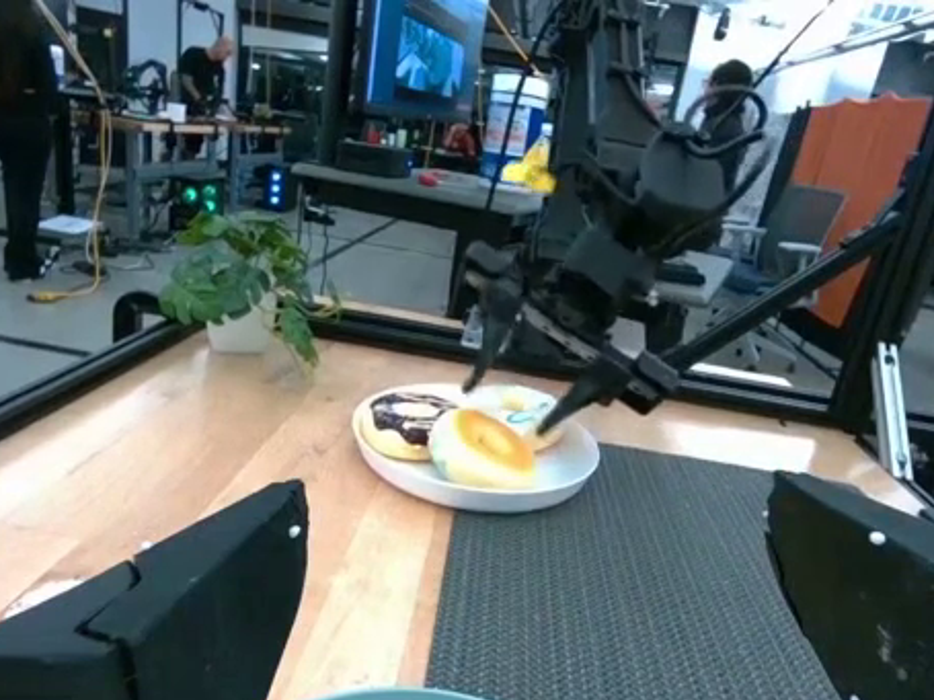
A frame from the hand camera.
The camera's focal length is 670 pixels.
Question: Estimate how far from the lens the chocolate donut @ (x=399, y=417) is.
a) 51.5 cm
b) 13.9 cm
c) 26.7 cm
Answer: a

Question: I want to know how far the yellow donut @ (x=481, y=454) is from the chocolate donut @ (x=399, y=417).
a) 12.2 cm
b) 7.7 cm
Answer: b

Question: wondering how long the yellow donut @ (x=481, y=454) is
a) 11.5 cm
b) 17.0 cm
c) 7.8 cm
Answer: c

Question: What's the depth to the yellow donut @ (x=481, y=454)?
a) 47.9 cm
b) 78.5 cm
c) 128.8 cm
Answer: a

